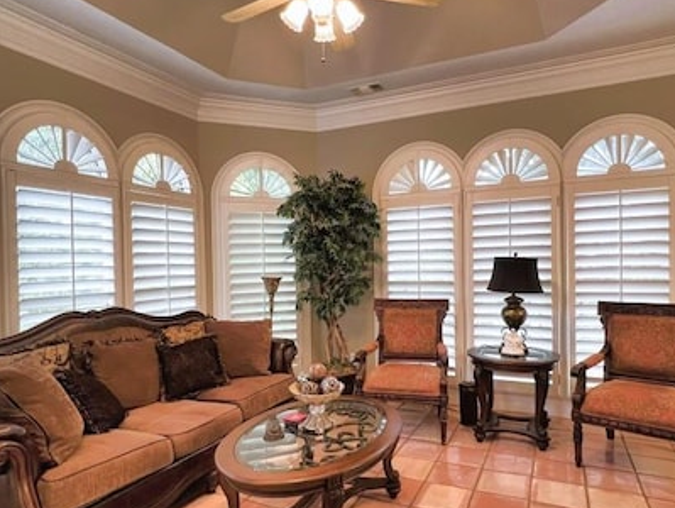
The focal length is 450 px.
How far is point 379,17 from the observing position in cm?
377

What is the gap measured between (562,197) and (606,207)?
35cm

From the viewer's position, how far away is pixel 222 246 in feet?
15.1

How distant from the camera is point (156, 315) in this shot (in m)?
3.98

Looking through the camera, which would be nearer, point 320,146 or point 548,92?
point 548,92

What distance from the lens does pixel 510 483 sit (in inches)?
106

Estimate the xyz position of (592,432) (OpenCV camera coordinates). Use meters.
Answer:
(2.08, 1.46, 3.46)

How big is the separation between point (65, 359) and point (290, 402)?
1594 mm

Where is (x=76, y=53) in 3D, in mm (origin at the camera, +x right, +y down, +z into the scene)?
(-1910, -1466, 3500)

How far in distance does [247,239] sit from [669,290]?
3775 millimetres

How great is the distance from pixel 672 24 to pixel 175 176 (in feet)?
13.8

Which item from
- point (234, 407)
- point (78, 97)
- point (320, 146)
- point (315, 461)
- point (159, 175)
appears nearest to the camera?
point (315, 461)

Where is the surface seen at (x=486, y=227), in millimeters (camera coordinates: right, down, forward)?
(1381, -228, 4066)

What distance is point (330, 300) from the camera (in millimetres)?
4337

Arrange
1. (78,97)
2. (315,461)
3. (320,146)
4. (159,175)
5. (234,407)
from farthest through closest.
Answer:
1. (320,146)
2. (159,175)
3. (78,97)
4. (234,407)
5. (315,461)

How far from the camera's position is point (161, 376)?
125 inches

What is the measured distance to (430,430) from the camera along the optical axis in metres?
3.62

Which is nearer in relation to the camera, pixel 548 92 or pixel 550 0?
pixel 550 0

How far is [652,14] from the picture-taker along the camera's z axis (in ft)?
10.2

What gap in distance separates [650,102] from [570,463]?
9.42 feet

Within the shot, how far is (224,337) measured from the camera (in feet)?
12.0

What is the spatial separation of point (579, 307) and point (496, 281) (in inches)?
34.5
